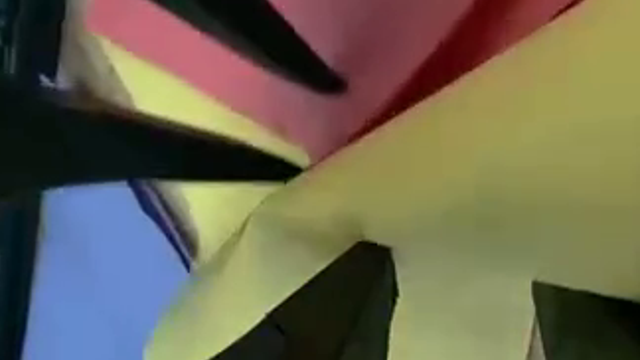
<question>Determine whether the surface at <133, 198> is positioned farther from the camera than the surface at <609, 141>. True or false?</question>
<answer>true</answer>
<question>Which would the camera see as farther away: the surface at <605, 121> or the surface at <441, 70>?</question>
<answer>the surface at <441, 70></answer>
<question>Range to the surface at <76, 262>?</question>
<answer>~32.4 centimetres</answer>
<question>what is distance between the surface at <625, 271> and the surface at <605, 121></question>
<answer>~2.1 centimetres</answer>
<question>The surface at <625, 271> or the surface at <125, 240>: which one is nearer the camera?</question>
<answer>the surface at <625, 271></answer>
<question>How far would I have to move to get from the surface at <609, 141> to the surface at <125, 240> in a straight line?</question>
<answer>~22.4 centimetres</answer>
